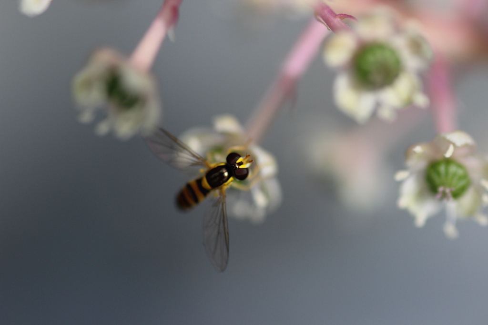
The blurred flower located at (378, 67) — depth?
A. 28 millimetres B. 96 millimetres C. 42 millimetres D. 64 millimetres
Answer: D.
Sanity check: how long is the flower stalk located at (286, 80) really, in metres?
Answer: 0.010 metres
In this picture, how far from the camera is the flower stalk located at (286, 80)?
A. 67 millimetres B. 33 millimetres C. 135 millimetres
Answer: A.
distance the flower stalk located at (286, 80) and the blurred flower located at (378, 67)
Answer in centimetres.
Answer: 0.7 centimetres
